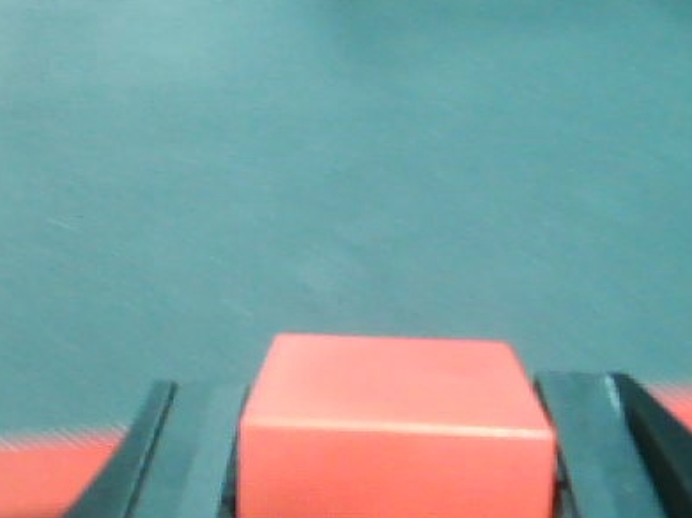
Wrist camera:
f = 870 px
**which one closer to camera, the spot at pixel <646, 335> or the magnetic block seen at <397, 495>?**
The magnetic block seen at <397, 495>, it seems.

**between the spot at pixel <29, 32> and the spot at pixel <668, 115> which is further from camera**
I'd go with the spot at pixel <29, 32>.

**Which object has the greater depth, the spot at pixel <321, 400> or the spot at pixel <248, 80>?**
The spot at pixel <248, 80>, by depth.

